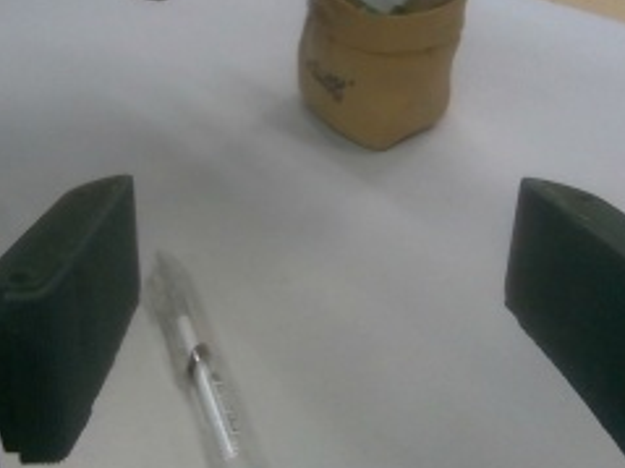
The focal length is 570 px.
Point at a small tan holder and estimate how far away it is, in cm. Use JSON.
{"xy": [375, 56], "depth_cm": 26.1}
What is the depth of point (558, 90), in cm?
33.1
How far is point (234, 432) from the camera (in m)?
0.188
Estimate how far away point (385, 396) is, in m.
0.198
